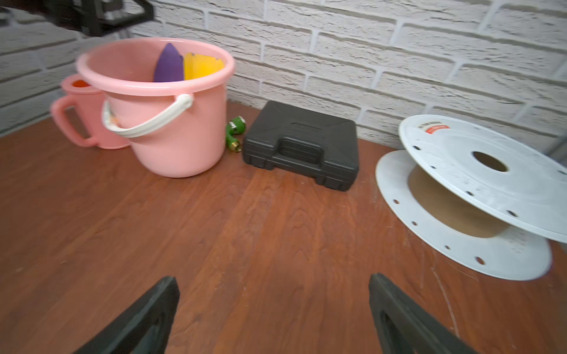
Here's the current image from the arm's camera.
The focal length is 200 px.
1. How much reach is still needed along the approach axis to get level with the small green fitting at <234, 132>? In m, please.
about 0.413 meters
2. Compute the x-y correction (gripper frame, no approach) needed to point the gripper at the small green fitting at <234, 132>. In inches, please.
left: 4.0 inches / down: 1.6 inches
